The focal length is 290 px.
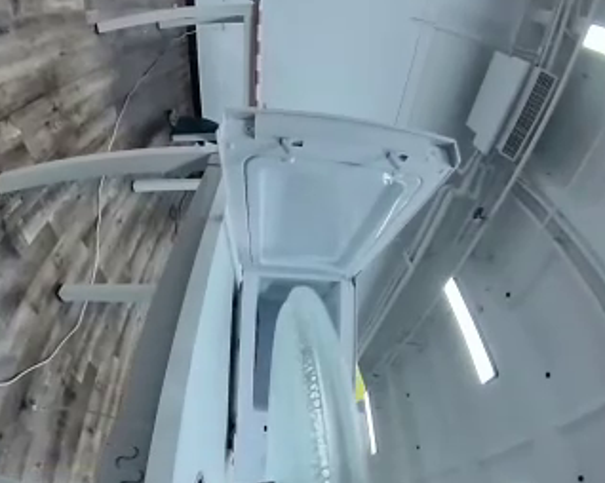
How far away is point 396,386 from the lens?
493.1 centimetres

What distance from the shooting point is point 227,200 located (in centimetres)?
36.6

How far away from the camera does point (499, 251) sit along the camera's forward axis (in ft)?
10.62

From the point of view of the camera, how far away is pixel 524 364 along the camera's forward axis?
2.51 meters

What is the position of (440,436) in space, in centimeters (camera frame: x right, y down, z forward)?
(216.2, 274.6, 337.8)

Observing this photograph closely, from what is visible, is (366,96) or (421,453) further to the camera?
(421,453)

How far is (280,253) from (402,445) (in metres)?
5.42

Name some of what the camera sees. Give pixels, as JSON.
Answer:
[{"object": "plate", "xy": [314, 463]}]

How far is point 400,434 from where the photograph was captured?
4.37m

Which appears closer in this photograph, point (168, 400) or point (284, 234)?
point (168, 400)

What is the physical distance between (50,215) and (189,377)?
1073mm

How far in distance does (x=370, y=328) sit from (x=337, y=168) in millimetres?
4899

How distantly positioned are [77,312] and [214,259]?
1.05m

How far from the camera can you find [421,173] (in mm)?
308

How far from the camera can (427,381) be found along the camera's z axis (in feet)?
13.33

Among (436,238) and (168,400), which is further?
(436,238)

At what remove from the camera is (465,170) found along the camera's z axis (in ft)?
10.21

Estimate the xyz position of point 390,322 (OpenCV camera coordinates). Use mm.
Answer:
(1488, 1278, 4537)
